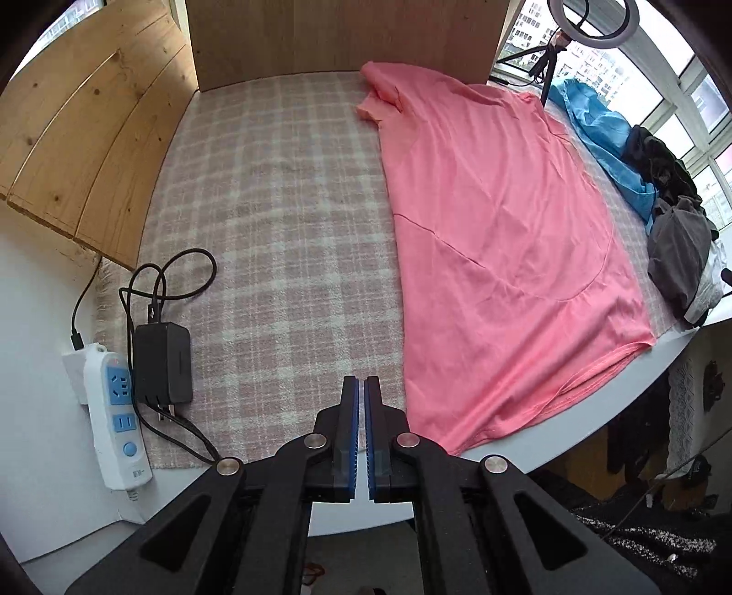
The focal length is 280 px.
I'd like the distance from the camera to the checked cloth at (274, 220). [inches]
Maybe 9.7 in.
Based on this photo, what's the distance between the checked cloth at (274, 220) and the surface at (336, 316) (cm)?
approx 10.9 cm
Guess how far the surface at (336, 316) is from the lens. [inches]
I'd say 8.9 in.
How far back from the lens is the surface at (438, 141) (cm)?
That's 29.7 cm.
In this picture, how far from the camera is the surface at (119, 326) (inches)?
Estimated at 8.1 in.
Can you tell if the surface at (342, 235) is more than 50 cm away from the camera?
no
